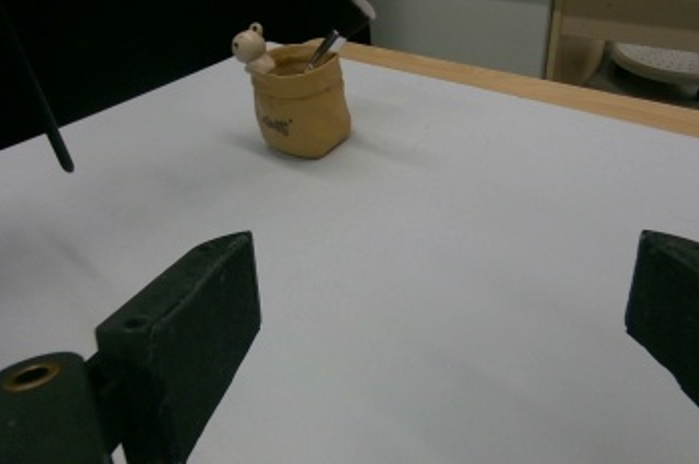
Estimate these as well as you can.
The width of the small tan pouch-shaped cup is 8cm.
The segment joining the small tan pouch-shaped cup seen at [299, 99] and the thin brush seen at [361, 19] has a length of 8cm.
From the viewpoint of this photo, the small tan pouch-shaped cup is 35cm away.
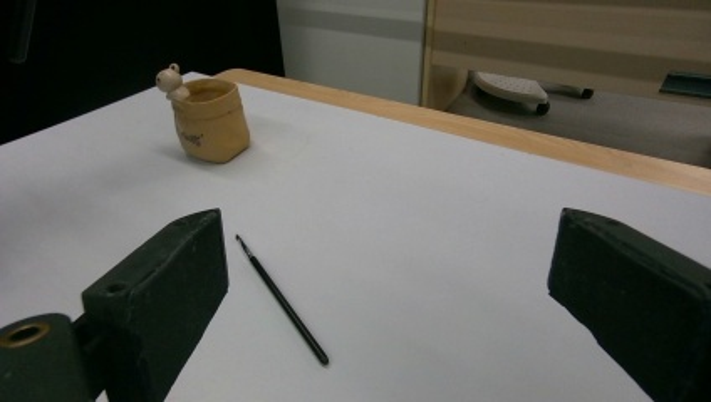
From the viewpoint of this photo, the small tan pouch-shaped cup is 40cm away.
